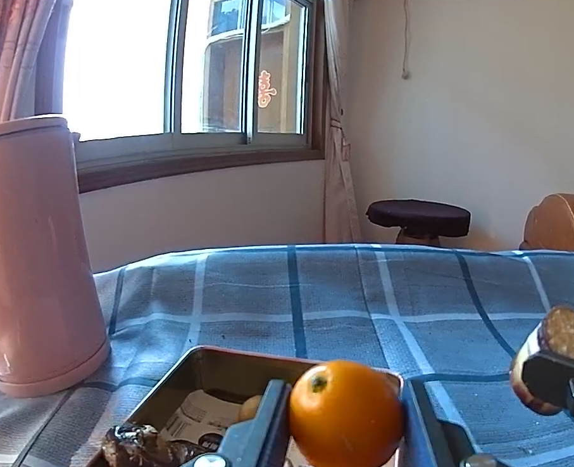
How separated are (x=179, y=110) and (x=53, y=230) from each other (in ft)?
4.103

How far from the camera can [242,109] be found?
6.060 ft

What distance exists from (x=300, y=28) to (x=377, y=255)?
7.134ft

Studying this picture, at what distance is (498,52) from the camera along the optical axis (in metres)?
2.029

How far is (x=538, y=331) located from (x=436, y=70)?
2.571 m

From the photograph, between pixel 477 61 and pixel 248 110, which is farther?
pixel 477 61

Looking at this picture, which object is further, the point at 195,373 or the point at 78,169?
the point at 78,169

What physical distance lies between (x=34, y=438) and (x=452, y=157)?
253.7cm

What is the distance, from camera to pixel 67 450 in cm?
20.6

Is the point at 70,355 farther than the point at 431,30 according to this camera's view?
No

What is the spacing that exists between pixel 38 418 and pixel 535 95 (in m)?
2.654

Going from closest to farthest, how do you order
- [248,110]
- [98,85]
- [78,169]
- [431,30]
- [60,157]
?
[60,157]
[78,169]
[98,85]
[248,110]
[431,30]

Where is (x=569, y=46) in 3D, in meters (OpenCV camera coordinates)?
(1.697, -1.296, 1.774)

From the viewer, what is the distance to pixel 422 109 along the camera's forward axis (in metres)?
2.359

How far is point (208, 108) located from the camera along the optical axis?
165.7 cm

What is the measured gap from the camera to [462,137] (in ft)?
7.430

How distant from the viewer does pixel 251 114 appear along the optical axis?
6.066 ft

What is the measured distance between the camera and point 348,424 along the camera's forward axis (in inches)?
3.54

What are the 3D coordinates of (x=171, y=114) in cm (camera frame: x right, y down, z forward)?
(-45.1, -46.5, 140.6)

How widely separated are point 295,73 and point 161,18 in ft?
3.614

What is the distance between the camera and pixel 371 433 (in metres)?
0.090

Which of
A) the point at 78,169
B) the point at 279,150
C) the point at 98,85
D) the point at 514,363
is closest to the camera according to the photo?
the point at 514,363

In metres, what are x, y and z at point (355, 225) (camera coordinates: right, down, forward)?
(0.447, -0.052, 2.506)
